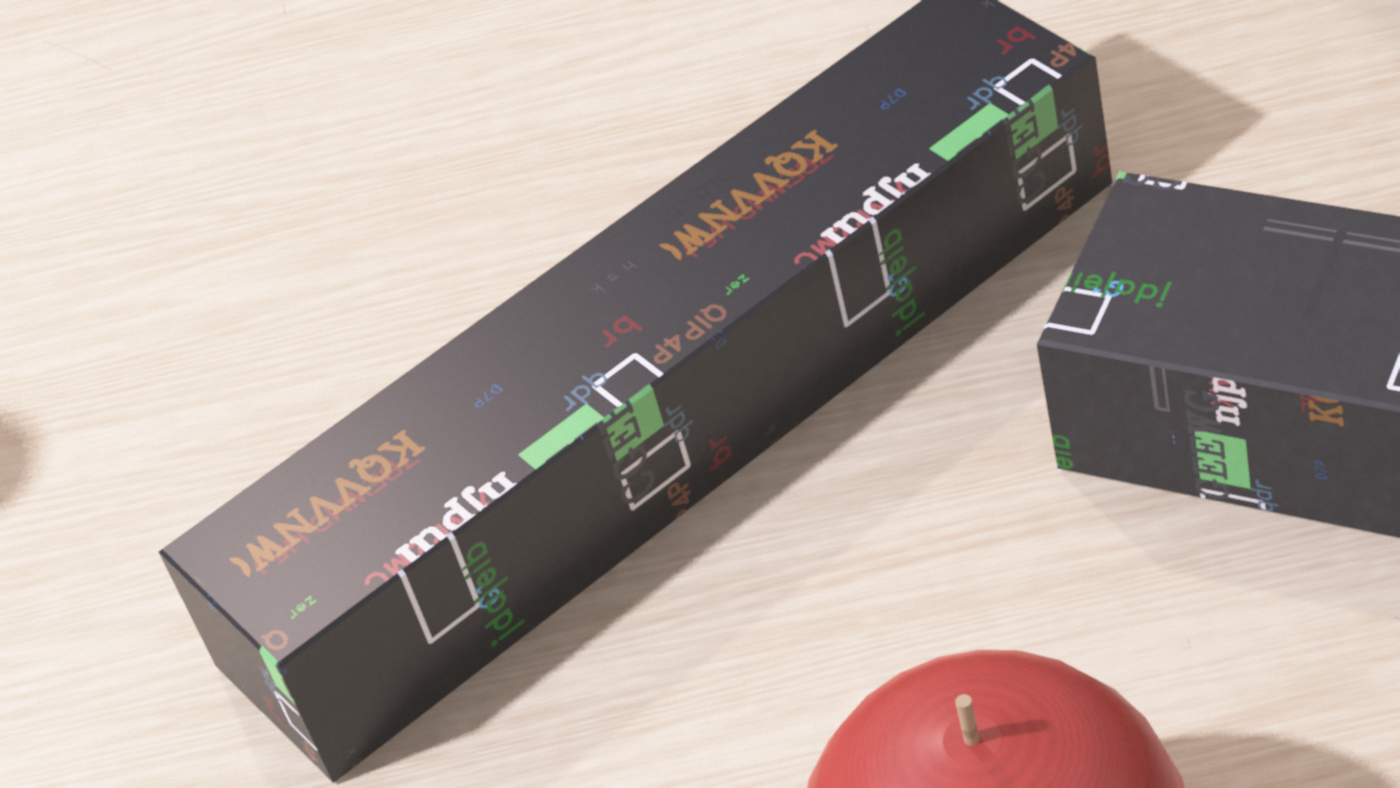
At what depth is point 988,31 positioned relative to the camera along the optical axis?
2.098 ft

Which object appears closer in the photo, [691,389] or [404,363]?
[691,389]

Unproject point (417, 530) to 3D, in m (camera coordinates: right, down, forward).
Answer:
(-0.053, 0.025, 0.576)

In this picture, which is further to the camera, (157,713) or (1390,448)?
(157,713)

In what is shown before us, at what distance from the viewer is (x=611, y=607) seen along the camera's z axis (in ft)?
1.980

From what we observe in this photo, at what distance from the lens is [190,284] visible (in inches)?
27.21

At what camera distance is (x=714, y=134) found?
691 mm

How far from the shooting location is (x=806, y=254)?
60.6 cm

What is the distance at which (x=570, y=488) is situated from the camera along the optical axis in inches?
23.19

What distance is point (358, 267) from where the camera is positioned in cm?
68.4

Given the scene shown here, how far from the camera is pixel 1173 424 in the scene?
579 millimetres

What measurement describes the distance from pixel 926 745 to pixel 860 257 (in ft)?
0.476

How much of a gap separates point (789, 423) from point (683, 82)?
114mm

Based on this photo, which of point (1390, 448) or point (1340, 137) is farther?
point (1340, 137)

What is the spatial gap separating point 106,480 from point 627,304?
127mm

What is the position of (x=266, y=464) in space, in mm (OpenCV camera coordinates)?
(-91, 15, 648)

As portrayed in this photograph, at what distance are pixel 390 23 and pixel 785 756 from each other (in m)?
0.247
